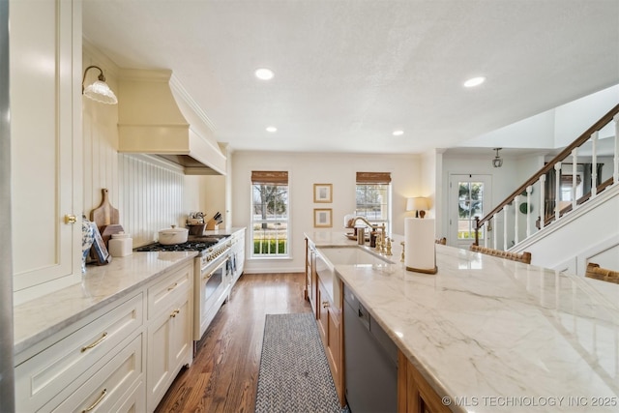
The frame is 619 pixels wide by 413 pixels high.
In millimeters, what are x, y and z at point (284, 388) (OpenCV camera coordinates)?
(-175, 1293, 1664)

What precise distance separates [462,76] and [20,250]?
2.96 m

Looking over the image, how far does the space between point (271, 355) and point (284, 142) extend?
3123 millimetres

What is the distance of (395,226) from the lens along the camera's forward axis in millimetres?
5070

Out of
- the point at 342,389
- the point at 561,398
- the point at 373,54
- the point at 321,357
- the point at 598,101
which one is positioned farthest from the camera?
the point at 598,101

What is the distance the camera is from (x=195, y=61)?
1778 mm

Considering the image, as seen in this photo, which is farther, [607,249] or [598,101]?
[598,101]

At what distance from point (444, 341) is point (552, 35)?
2.12 metres

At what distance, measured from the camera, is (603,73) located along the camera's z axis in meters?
1.93

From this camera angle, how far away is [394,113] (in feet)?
9.16

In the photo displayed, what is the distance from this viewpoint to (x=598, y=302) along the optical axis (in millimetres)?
846

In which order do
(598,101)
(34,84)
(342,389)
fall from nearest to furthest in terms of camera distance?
(34,84) < (342,389) < (598,101)

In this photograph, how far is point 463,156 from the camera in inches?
201

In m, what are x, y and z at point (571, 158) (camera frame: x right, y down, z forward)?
(5.53, -1.02, 4.95)

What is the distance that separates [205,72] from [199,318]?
2033mm

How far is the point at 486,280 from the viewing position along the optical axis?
3.63 ft

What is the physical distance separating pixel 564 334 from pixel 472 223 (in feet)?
17.3

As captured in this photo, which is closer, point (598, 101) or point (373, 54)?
point (373, 54)

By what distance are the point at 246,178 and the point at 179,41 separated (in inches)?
126

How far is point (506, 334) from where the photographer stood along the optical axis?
63 cm

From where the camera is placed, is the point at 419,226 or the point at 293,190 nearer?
the point at 419,226

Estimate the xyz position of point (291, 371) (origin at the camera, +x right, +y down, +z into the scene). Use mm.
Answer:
(-140, 1295, 1832)

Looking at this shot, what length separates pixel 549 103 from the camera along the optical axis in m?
2.51
